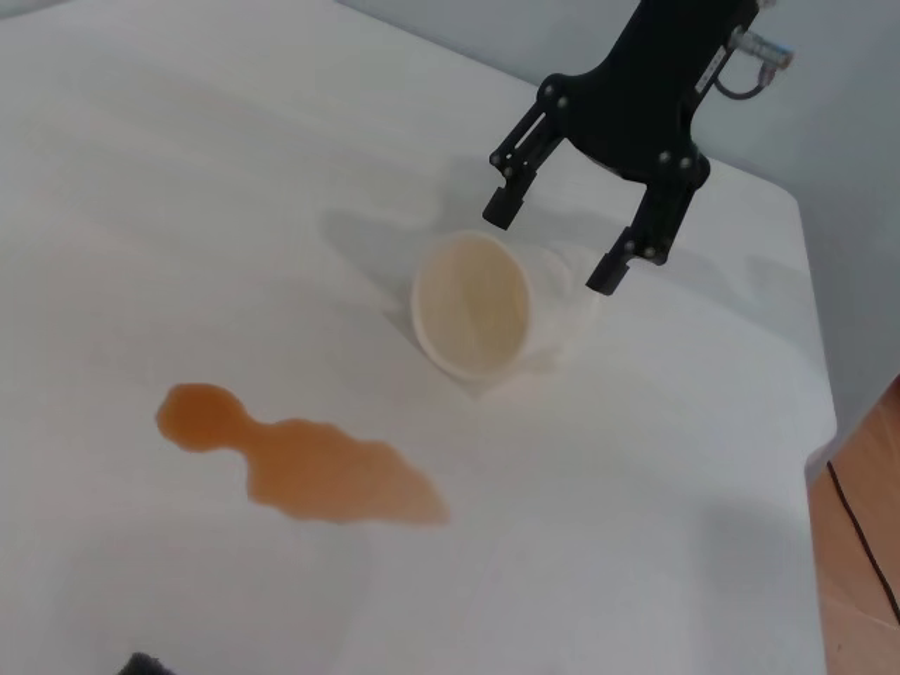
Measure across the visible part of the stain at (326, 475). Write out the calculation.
Physical size: about 12.3 cm
Opposite edges: (157, 418), (447, 516)
Size in the image = sqrt((447 - 157)^2 + (516 - 418)^2) = 306 px
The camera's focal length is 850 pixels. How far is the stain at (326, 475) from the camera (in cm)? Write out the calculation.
Distance = focal length * physical size / size in the image = 850 * 12.3 / 306 = 34.2 cm
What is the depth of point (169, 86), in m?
0.583
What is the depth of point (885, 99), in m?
0.759
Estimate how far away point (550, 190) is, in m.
0.649
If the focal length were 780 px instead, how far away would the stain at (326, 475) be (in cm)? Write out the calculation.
Distance = focal length * physical size / size in the image = 780 * 12.3 / 306 = 31.4 cm
